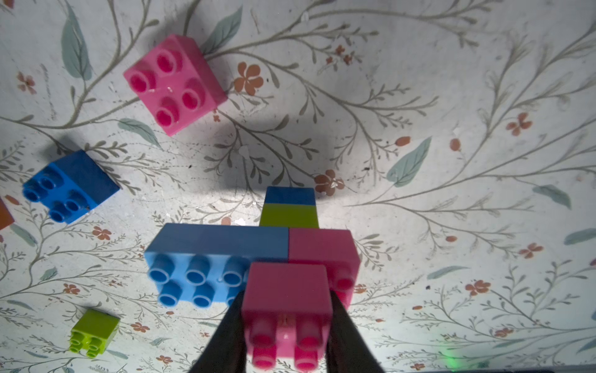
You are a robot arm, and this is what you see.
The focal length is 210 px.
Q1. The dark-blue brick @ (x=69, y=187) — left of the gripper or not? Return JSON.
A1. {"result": true}

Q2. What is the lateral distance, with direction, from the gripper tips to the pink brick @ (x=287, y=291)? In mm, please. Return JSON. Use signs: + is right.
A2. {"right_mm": -1}

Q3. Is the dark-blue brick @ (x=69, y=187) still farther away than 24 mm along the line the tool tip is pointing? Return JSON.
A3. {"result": true}

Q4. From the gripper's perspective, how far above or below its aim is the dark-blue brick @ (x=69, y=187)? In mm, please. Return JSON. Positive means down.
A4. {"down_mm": -30}

